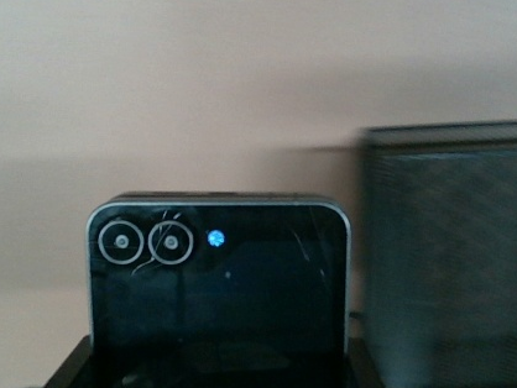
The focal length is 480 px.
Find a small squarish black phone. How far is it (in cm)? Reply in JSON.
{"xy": [219, 291], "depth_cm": 13.2}
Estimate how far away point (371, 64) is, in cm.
29.6
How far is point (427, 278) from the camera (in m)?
0.341
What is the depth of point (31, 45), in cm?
28.3
